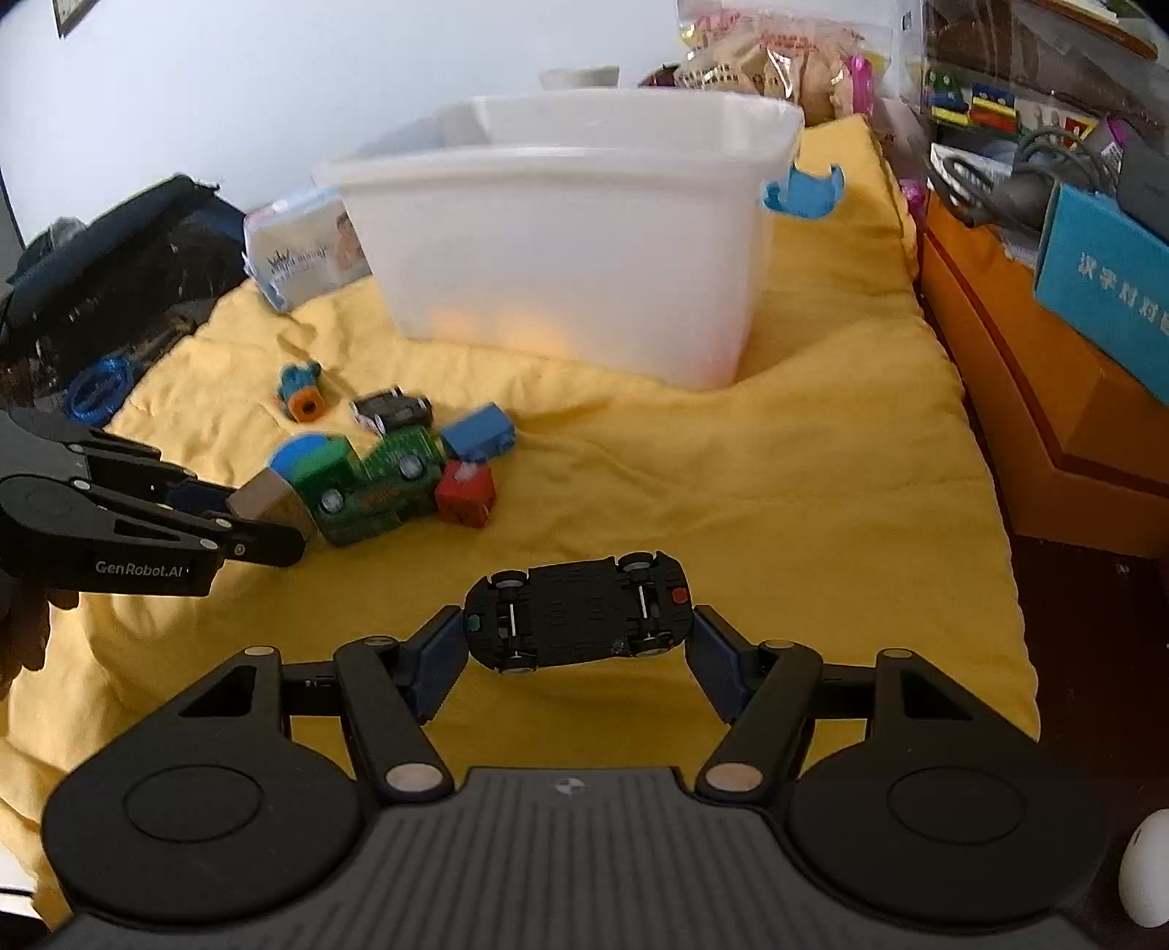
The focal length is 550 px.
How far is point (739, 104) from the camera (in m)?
0.282
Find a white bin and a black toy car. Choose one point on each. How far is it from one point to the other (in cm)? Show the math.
White bin: pixel (570, 242), depth: about 24.7 cm
Black toy car: pixel (578, 614), depth: about 13.8 cm
Gap across the image: about 15.4 cm
Depth gap = 24.7 - 13.8 = 10.9 cm
Distance = sqrt(gap across the image^2 + depth gap^2) = sqrt(15.4^2 + 10.9^2) = 18.9 cm
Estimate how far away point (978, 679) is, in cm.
15.4
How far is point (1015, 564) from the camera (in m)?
0.208
